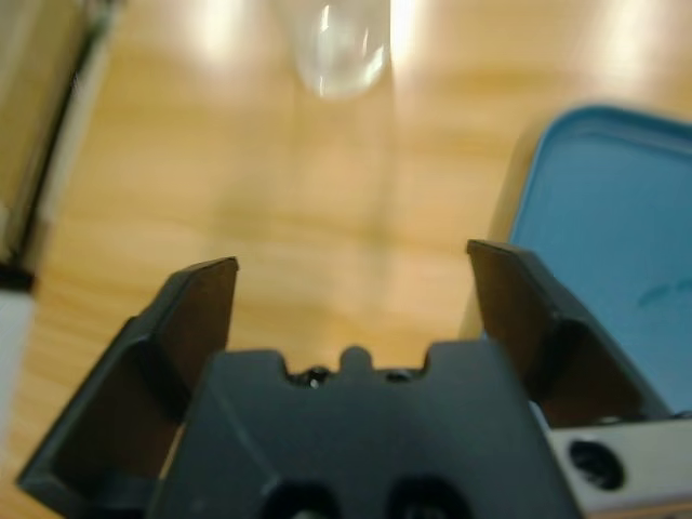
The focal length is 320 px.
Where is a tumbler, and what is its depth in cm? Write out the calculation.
Location: (341, 49)
Edges: (292, 49), (388, 49)
Size in the image = 388 - 292 = 96 px
Physical size: about 7.0 cm
Distance = focal length * physical size / size in the image = 320 * 7.0 / 96 = 23.3 cm
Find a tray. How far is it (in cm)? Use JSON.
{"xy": [604, 249], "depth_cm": 17.8}
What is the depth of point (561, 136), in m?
0.190
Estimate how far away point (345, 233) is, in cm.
20.8
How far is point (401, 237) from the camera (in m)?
0.201
